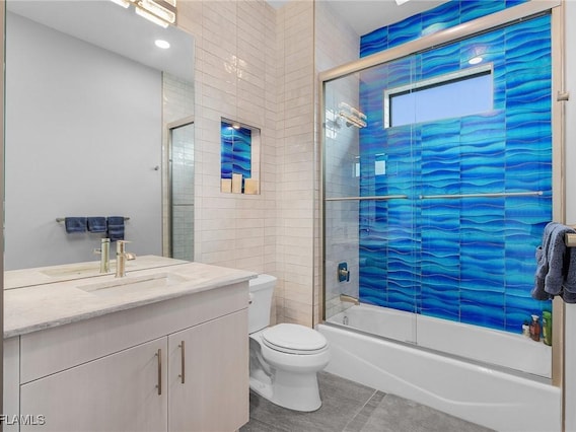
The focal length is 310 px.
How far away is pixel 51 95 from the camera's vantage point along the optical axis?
57.9 inches

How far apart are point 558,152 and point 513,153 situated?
2.30 feet

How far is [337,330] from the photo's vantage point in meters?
2.41

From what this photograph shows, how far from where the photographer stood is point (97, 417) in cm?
109

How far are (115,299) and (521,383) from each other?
6.66 ft

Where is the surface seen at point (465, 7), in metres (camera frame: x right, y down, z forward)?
(1.44, -1.69, 2.50)

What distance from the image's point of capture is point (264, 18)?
2.61 meters

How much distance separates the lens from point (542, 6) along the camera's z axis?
5.38ft

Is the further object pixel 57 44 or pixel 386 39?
pixel 386 39

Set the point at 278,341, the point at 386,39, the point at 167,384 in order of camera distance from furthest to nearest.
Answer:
the point at 386,39, the point at 278,341, the point at 167,384

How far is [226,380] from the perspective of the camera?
152 centimetres

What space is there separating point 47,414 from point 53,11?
1664 mm

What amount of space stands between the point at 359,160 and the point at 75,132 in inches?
76.4

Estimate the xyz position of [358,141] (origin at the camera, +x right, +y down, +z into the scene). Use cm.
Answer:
(59, -62, 261)

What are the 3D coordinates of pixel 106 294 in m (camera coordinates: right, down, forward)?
(-0.85, 0.37, 1.52)

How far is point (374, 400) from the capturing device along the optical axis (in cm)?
200

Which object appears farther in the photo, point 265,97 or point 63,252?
point 265,97

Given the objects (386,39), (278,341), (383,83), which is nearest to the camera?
(278,341)

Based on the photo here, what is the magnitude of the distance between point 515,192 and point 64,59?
2742 millimetres

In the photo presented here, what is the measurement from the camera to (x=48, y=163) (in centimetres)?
146

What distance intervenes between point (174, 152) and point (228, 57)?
0.86m

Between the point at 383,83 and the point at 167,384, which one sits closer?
the point at 167,384

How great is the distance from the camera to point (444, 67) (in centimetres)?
250
